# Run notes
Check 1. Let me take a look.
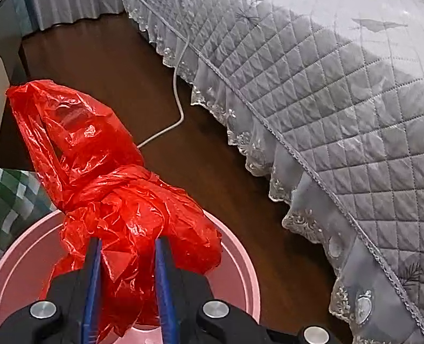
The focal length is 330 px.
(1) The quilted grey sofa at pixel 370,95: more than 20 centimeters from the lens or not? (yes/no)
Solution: Yes
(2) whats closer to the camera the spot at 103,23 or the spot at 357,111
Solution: spot at 357,111
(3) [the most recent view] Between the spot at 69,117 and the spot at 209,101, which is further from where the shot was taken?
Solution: spot at 209,101
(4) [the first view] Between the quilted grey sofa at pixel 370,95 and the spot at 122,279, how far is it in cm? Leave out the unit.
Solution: 34.9
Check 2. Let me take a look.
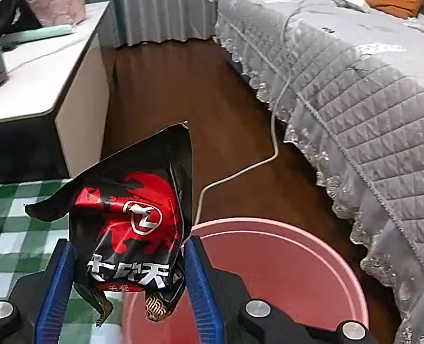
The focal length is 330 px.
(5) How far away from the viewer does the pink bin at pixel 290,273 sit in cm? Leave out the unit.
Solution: 39.7
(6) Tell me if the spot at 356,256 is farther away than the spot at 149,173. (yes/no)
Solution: Yes
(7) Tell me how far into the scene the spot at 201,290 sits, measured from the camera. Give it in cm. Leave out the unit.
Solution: 9.4
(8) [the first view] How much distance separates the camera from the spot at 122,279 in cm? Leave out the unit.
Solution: 12.1
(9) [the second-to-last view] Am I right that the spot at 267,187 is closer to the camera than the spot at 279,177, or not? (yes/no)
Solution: No
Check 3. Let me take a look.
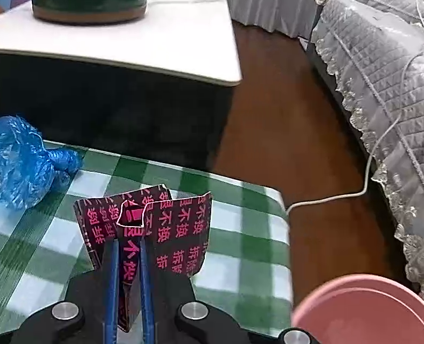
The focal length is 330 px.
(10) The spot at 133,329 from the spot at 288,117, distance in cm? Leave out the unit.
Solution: 107.4
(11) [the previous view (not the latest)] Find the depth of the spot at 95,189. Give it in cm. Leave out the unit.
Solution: 11.8
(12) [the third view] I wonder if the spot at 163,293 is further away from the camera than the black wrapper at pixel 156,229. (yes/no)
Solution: No
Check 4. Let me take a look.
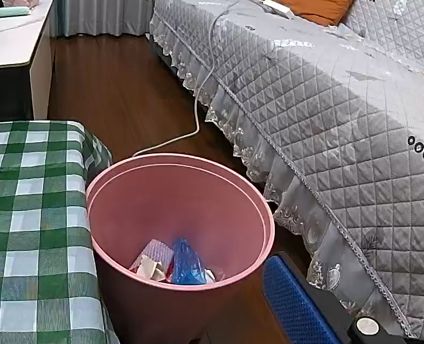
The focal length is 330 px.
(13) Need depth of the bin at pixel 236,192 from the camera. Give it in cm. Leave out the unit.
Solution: 50.0
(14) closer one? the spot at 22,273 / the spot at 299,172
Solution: spot at 22,273
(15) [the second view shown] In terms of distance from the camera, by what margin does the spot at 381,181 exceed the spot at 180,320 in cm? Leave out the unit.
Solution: 13.0
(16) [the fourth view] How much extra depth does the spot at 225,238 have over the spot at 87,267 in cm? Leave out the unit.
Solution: 25.8
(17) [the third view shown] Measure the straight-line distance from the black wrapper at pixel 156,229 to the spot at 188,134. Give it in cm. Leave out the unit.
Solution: 18.9
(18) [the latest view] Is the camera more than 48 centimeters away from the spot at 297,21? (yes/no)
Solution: Yes
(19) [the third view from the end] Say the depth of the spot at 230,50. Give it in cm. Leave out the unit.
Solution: 141.7
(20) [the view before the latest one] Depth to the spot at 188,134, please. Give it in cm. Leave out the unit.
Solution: 30.1
